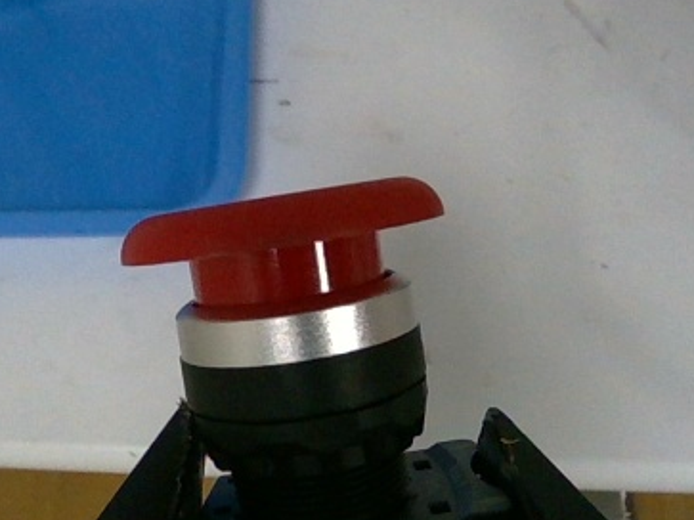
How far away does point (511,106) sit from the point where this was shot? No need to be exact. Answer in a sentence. The distance from the camera to point (511,106) is 16 inches.
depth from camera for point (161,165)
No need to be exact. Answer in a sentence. Point (161,165) sits 15 inches from the camera.
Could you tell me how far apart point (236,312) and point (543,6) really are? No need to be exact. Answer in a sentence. The distance of point (236,312) from point (543,6) is about 16 inches.
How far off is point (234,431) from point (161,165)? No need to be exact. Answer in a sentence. The Euclidean distance from point (161,165) to point (234,431) measures 13 inches.
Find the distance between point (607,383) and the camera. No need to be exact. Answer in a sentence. The distance between the camera and point (607,383) comes out to 14 inches.
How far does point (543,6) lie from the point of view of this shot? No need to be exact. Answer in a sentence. From the viewpoint of this photo, point (543,6) is 17 inches away.
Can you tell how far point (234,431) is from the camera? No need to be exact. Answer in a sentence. The estimated depth of point (234,431) from the camera is 3 inches.
